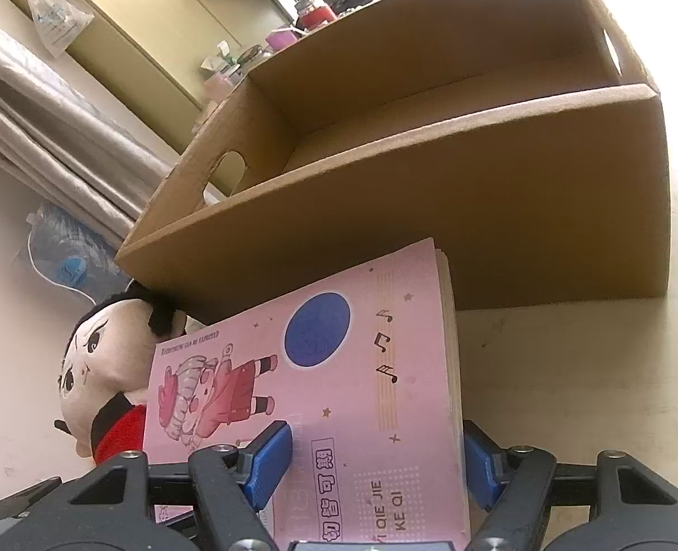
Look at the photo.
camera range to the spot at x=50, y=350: 107 cm
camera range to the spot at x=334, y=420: 13 cm
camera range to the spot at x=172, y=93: 112 cm
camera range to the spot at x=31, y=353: 101 cm
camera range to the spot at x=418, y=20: 33 cm
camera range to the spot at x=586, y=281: 16 cm
